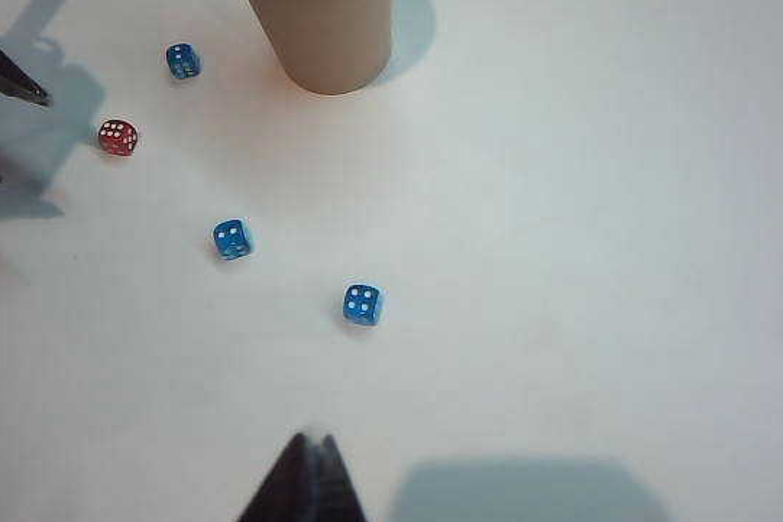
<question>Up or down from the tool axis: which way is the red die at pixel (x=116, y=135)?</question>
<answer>down</answer>
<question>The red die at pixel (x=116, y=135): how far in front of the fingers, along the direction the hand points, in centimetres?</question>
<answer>roughly 19 centimetres</answer>
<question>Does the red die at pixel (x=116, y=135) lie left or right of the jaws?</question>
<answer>left</answer>
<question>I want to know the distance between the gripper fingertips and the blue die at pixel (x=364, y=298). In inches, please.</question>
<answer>roughly 6 inches</answer>
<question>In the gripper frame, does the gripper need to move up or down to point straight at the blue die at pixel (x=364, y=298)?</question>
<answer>down</answer>
